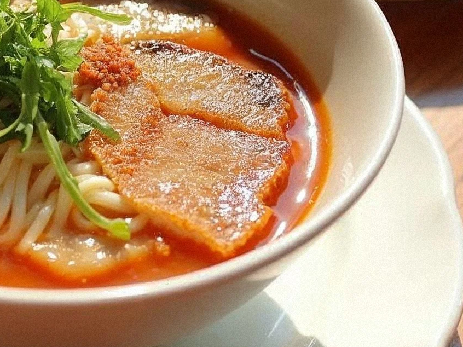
<question>Please tell me the depth of the microgreen garnish as seen from the camera. Give it in centimetres.</question>
<answer>48.8</answer>
<question>depth of the fried cutlet slice seen at <181, 160>
Give it in centimetres.</question>
<answer>49.4</answer>
<question>How far back from the lens is pixel <295, 312>? Give it in centimetres.</question>
<answer>47.9</answer>
<question>Compute the depth of pixel <21, 41> in camera coordinates. Give it in centimetres.</question>
<answer>49.1</answer>
<question>What's the range from the camera to pixel <207, 157>? Give it in centimetres.</question>
<answer>49.5</answer>
<question>Distance from camera to pixel <106, 236>: does it exceed 100 centimetres?</question>
<answer>no</answer>
